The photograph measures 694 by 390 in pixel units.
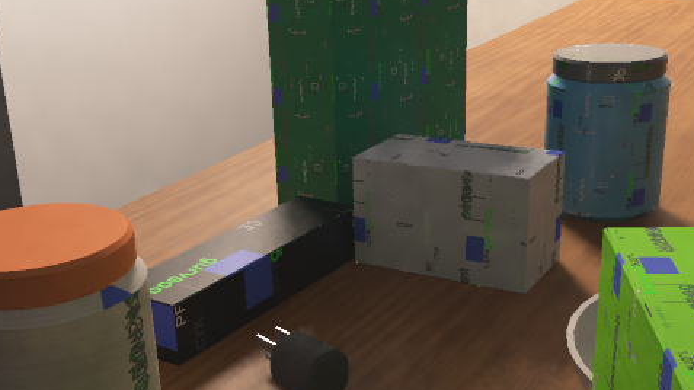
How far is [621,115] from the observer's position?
681mm

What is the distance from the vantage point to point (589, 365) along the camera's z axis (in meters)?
0.444

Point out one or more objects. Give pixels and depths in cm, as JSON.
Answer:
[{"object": "jar", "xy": [50, 377], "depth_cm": 33.5}, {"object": "charger", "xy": [306, 365], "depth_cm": 46.6}, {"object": "box", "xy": [246, 274], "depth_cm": 55.8}]

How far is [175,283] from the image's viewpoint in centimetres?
53.5

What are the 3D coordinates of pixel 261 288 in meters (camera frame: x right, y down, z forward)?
(-0.051, 0.056, 0.572)

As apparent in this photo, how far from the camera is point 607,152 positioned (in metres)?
0.690

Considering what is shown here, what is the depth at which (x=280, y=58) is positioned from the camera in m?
0.691

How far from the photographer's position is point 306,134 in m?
0.694

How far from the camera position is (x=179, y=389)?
1.622 feet

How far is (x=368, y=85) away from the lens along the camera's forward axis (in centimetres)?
69.5
